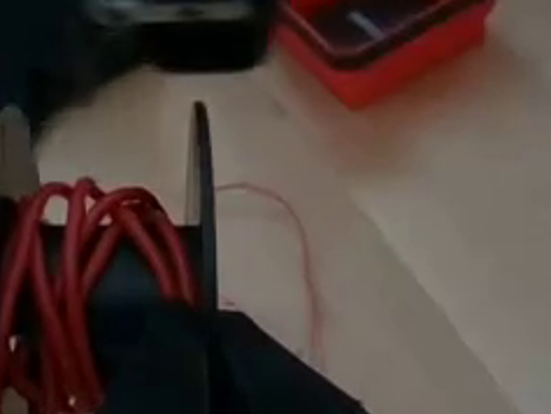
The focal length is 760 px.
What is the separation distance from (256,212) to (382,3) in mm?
170

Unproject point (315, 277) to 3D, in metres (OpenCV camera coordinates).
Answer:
(0.018, 0.037, 0.398)

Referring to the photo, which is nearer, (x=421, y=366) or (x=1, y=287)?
(x=1, y=287)

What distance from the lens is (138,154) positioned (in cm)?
47.6

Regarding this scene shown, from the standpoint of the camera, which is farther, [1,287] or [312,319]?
[312,319]

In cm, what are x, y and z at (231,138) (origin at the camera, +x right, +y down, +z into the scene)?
(-2.9, -4.2, 46.9)

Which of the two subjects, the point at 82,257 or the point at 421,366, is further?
the point at 421,366

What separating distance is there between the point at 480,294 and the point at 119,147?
23.8 centimetres

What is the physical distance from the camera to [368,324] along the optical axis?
37.6 centimetres

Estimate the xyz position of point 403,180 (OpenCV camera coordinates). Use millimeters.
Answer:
(67, -14, 426)

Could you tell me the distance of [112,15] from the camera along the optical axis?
189mm

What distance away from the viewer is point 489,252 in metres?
0.390

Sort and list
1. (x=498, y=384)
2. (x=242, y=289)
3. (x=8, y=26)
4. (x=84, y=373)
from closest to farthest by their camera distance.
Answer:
(x=84, y=373), (x=8, y=26), (x=498, y=384), (x=242, y=289)

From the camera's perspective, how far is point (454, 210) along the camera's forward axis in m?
0.407

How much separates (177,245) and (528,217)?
0.310 metres

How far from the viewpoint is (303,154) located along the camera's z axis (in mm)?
450

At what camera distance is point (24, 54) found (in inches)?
6.74

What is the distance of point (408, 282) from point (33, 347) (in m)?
0.289

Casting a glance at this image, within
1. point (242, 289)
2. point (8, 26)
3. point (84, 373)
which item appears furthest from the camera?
point (242, 289)

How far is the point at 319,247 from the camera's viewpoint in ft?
1.340

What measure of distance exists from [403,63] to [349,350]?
0.173 m

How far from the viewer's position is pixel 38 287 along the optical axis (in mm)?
114

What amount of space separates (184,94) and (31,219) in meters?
0.386
